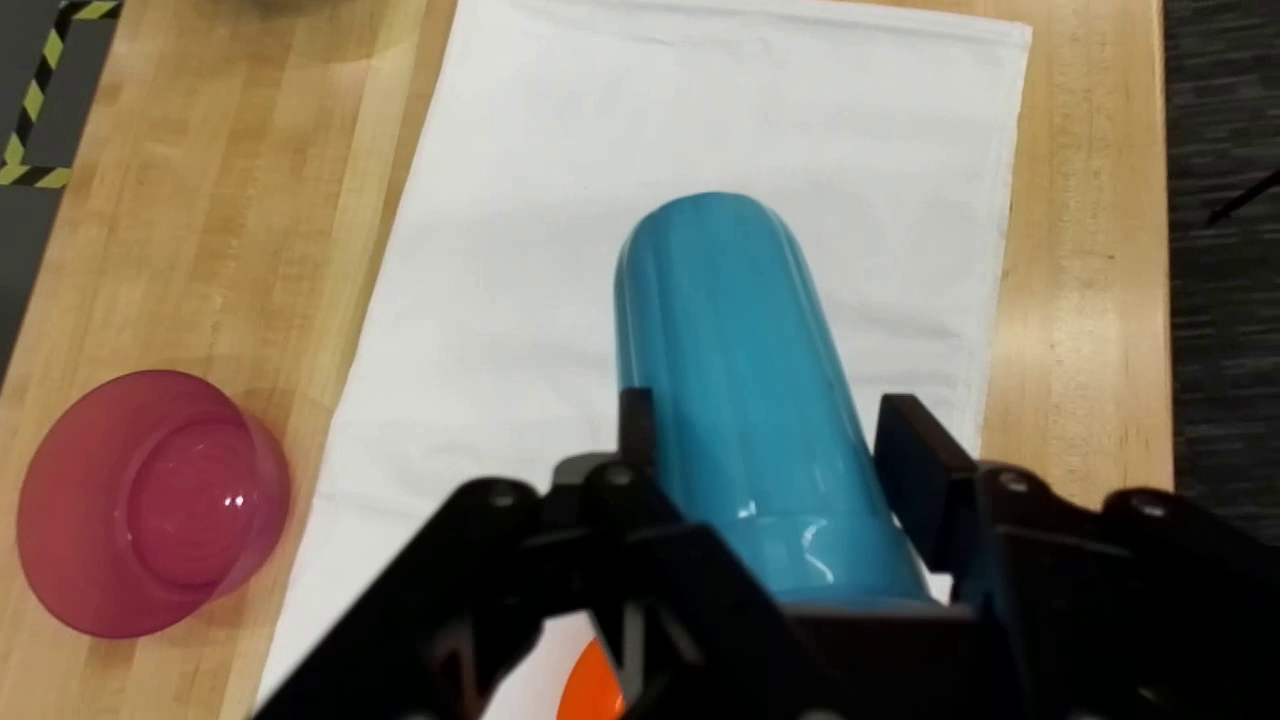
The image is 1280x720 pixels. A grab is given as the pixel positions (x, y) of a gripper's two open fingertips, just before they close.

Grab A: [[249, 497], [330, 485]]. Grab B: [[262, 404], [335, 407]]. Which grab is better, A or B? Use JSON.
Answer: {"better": "A", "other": "blocked"}

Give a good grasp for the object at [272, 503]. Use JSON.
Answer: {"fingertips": [[248, 510], [324, 512]]}

